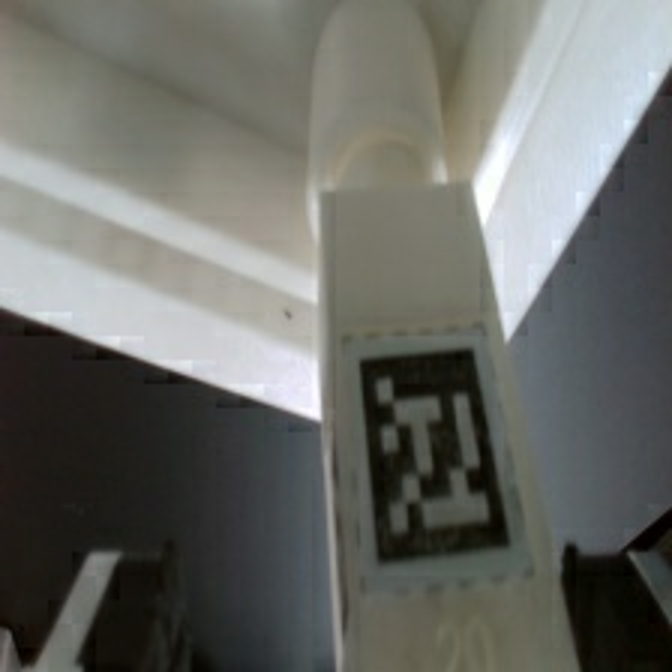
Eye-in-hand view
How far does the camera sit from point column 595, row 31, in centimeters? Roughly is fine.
9cm.

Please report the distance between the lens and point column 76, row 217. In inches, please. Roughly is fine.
5in.

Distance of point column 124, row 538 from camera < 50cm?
Yes.

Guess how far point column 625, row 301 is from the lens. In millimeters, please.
166mm.

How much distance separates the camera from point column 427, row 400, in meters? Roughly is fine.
0.08m.

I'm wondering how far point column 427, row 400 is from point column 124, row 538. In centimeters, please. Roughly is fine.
24cm.

